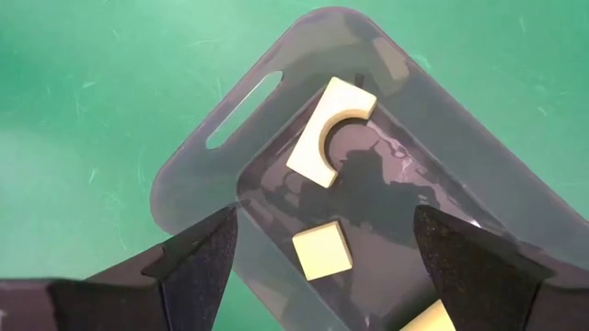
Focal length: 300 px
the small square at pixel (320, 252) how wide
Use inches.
1.3 in
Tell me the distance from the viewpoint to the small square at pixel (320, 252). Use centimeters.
18.9 cm
